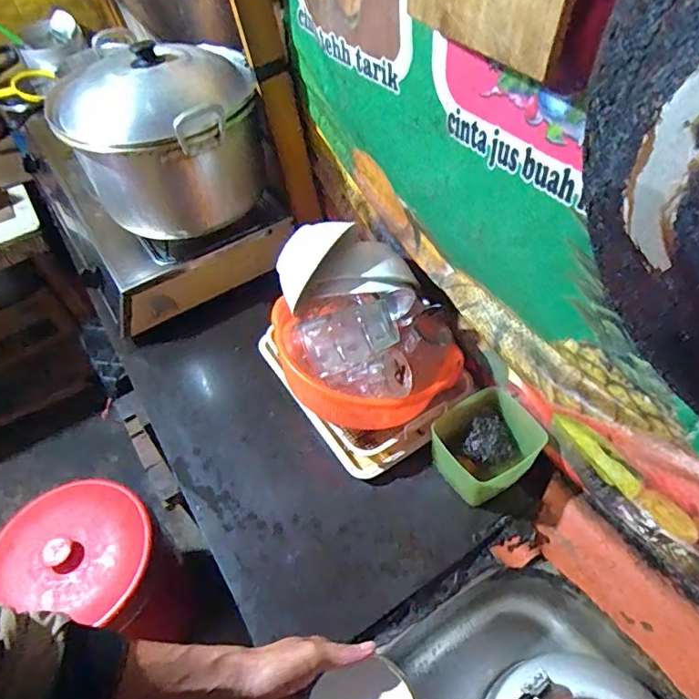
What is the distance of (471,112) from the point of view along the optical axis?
0.47m

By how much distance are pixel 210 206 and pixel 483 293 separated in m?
0.46

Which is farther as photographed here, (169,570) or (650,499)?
(169,570)

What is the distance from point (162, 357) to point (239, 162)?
0.37m

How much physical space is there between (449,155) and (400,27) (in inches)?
4.88

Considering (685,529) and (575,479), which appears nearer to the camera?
(685,529)

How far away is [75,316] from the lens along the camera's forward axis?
5.545ft

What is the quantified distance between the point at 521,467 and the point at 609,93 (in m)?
0.53

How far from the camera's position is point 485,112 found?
1.488ft

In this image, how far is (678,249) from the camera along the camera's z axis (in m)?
0.20

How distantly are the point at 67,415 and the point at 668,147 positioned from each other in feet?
6.66

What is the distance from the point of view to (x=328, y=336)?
677mm

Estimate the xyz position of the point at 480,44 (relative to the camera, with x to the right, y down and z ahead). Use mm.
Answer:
(97, -226, 383)

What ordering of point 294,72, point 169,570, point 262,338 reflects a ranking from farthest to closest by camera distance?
point 169,570, point 262,338, point 294,72

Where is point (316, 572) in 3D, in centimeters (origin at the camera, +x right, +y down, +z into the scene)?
(-4.3, 29.0, 66.9)

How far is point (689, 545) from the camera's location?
57.2 cm

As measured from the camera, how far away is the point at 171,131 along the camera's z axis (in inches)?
27.10

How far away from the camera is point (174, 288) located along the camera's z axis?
2.938ft

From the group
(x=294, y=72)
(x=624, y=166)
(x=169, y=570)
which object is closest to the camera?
(x=624, y=166)

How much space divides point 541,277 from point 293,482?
449mm

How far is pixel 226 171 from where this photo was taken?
2.623ft

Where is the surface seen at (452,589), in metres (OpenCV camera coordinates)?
(0.131, 0.305, 0.655)

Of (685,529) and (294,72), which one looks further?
(294,72)
